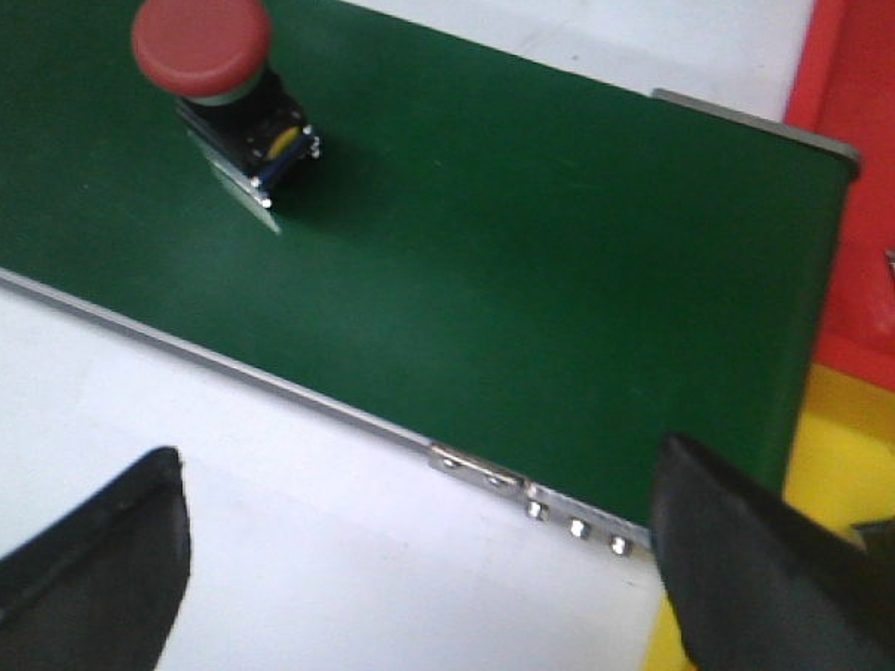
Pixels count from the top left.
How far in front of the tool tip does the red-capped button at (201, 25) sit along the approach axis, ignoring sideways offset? 10.1 cm
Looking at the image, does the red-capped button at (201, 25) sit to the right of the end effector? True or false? false
